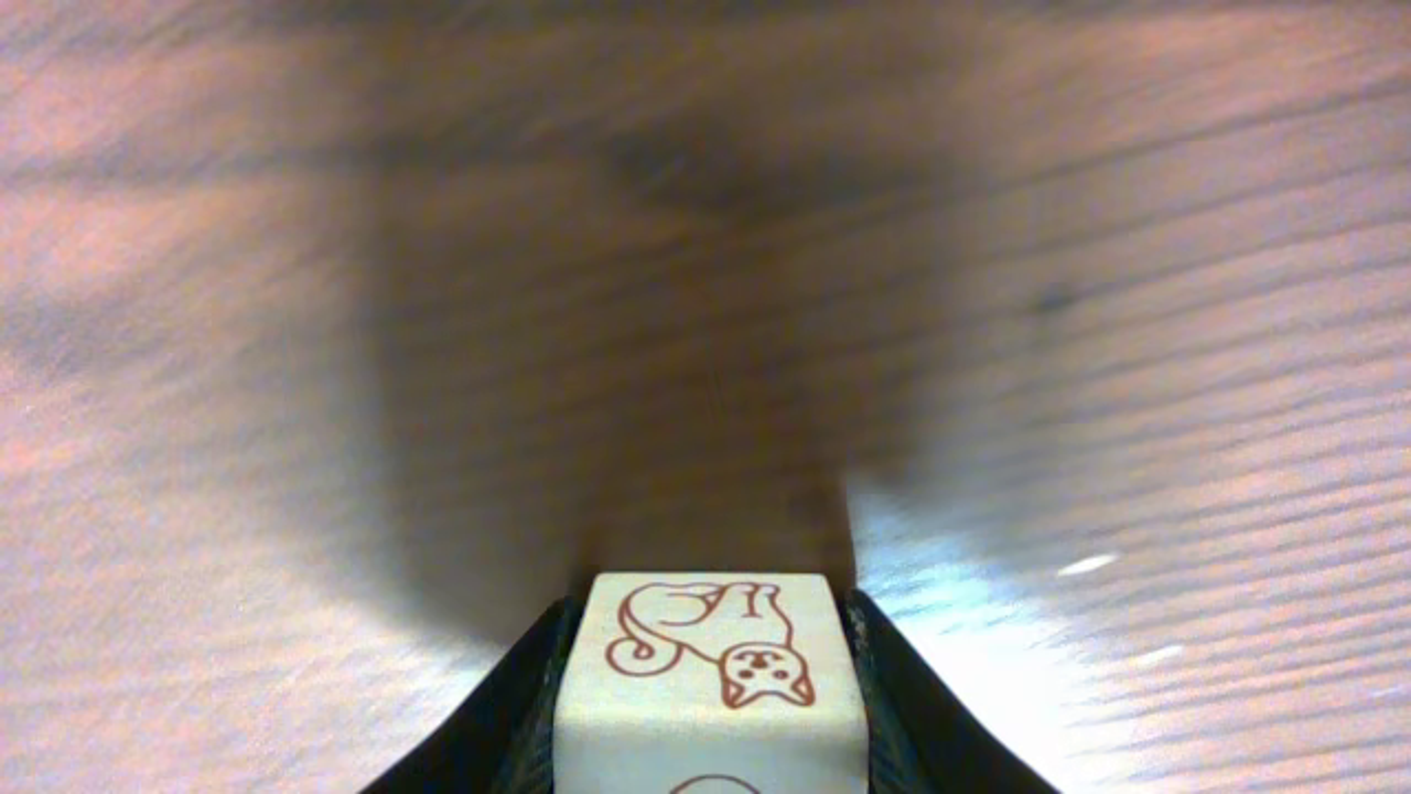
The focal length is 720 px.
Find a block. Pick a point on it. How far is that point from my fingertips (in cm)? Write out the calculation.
Where the fingertips would meet: pixel (697, 656), depth ≈ 9.5 cm
Block: pixel (708, 706), depth ≈ 7.2 cm
Ahead = object depth − fingertip depth = 7.2 − 9.5 = -2.3 cm
Right of the fingertips ≈ 0.1 cm
Down from the fingertips ≈ -0.3 cm
Straight-line distance = √(ahead² + right² + down²) = √((-2.3)² + 0.1² + (-0.3)²) = 2.3 cm
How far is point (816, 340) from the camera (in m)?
0.087
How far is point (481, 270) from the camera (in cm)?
8.6
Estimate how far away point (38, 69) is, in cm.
8.2
